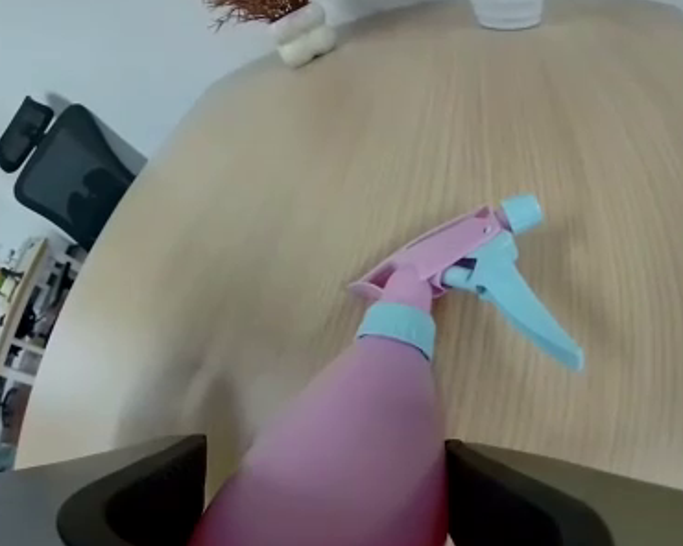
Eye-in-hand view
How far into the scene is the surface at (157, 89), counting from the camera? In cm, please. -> Approximately 115.7 cm.
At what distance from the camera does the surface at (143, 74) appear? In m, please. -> Approximately 1.068 m.
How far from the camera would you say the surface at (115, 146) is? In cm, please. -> Approximately 147.7 cm.
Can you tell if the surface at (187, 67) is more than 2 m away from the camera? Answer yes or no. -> No.
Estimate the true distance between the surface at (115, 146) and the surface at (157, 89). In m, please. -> Approximately 0.651 m.
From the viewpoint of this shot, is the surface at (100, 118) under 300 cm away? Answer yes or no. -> Yes.
